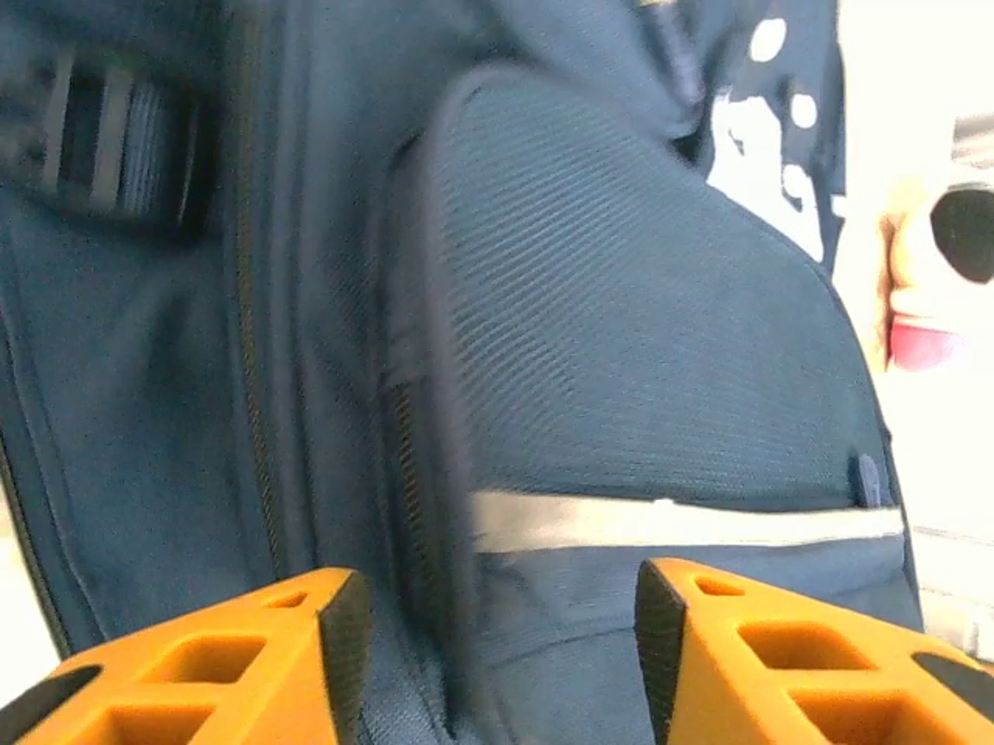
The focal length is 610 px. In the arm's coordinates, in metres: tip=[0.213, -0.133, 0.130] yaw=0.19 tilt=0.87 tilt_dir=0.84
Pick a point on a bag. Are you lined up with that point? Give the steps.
Bag: at (267, 381)
Where the gripper would land if lowered straight down: (446, 571)
Error right in the picture: about -0.019 m
Error up in the picture: about 0.031 m
Picture right, in the arm's axes = (cos(yaw), sin(yaw)) = (cos(0.19), sin(0.19)) = (0.982, 0.189)
Picture up, in the arm's axes = (-sin(yaw), cos(yaw)) = (-0.189, 0.982)
Move = error right * picture right + error up * picture up = -0.019 * (0.982, 0.189) + 0.031 * (-0.189, 0.982) = (-0.025, 0.027) m
Goal = tip + move = (0.213, -0.133) + (-0.025, 0.027) = (0.188, -0.106) m
Length of the move = sqrt((-0.025)^2 + 0.027^2) = 0.037 m
Lined up (within 0.02 m)? 0.037 >= 0.02, so no
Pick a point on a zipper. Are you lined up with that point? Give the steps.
Zipper: at (250, 39)
Where the gripper would land if lowered straight down: (446, 571)
Error right in the picture: about -0.023 m
Error up in the picture: about 0.097 m
Picture right, in the arm's axes = (cos(yaw), sin(yaw)) = (cos(0.19), sin(0.19)) = (0.982, 0.189)
Picture up, in the arm's axes = (-sin(yaw), cos(yaw)) = (-0.189, 0.982)
Move = error right * picture right + error up * picture up = -0.023 * (0.982, 0.189) + 0.097 * (-0.189, 0.982) = (-0.041, 0.091) m
Goal = tip + move = (0.213, -0.133) + (-0.041, 0.091) = (0.172, -0.042) m
Length of the move = sqrt((-0.041)^2 + 0.091^2) = 0.100 m
Lined up (within 0.02 m)? 0.100 >= 0.02, so no
